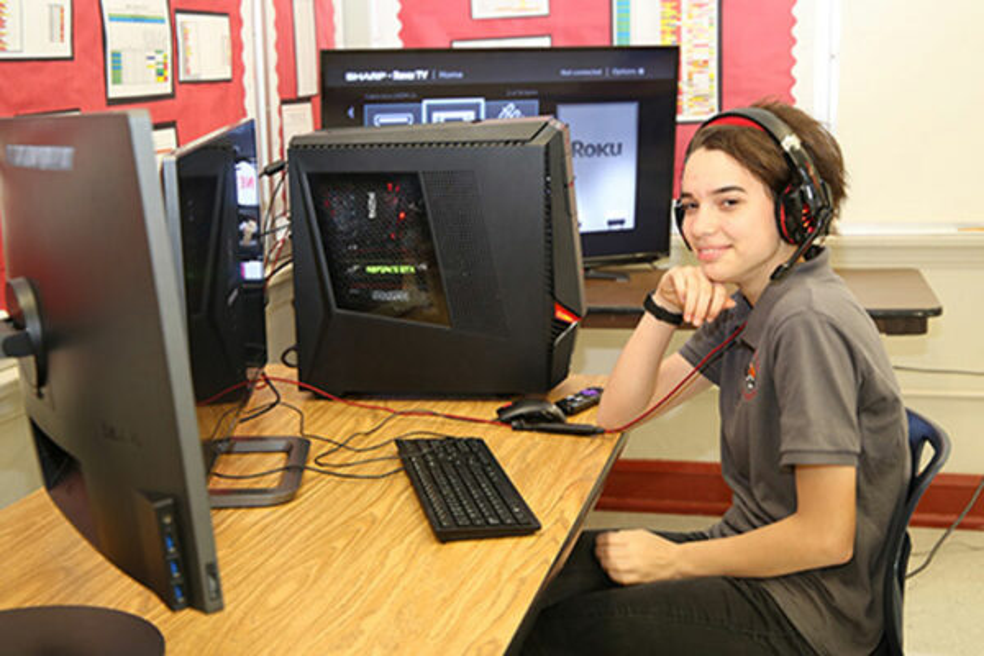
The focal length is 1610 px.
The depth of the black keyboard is 2.35 m.
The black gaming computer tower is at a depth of 2.74 m.
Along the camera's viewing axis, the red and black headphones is 2.35 m out.
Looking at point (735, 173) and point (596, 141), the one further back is point (596, 141).
